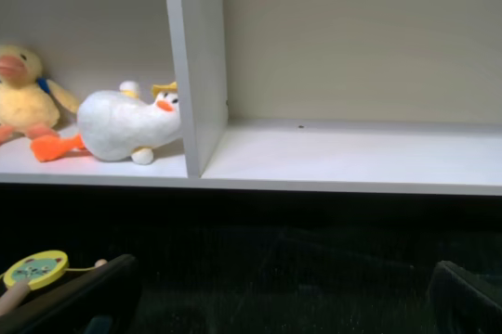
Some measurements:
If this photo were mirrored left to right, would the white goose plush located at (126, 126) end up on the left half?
no
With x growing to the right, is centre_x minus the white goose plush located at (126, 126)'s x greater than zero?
yes
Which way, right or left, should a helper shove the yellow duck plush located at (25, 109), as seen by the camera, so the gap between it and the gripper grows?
left
